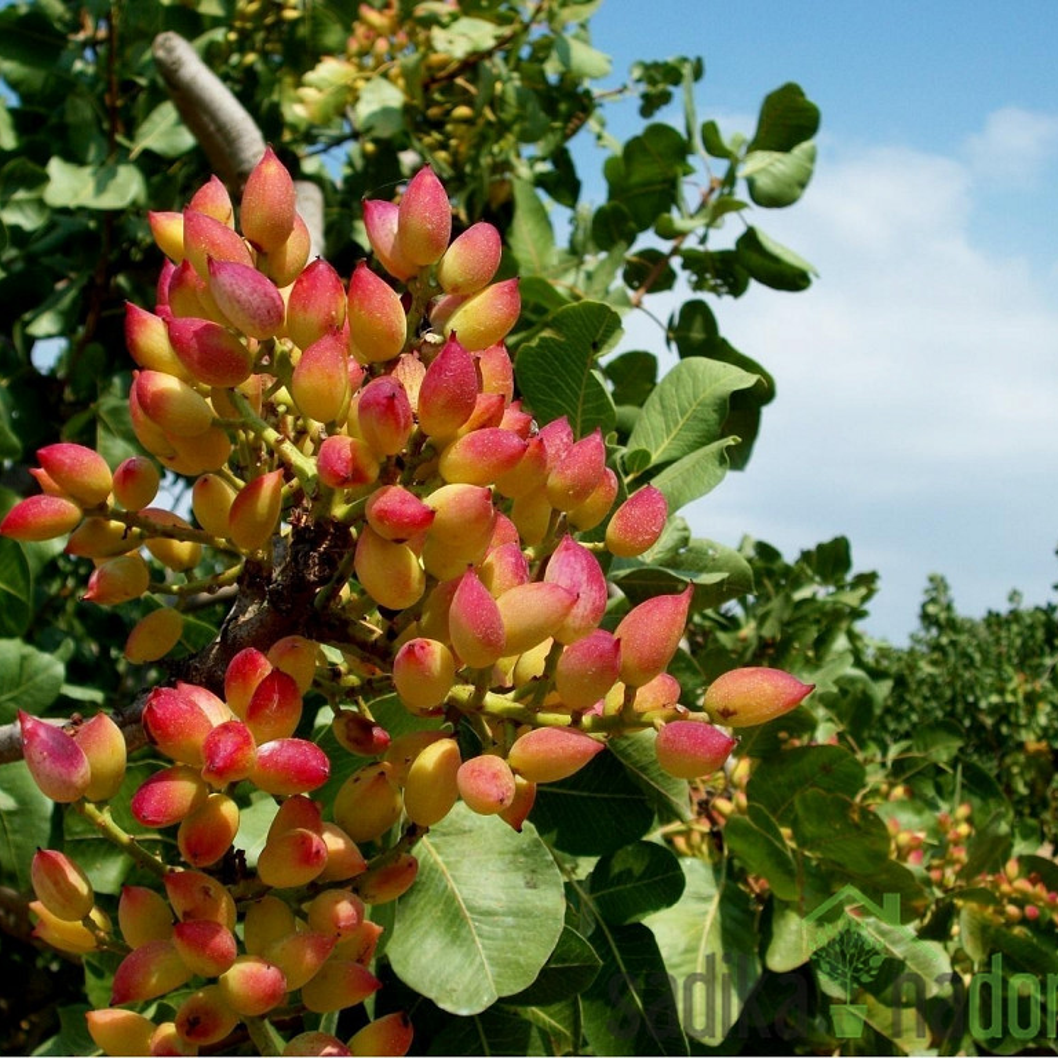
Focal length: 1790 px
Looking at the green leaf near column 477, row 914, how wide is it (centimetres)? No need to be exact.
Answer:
5 centimetres.
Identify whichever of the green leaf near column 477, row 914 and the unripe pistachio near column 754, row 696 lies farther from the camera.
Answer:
The green leaf.
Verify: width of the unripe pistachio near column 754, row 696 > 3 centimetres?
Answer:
No.
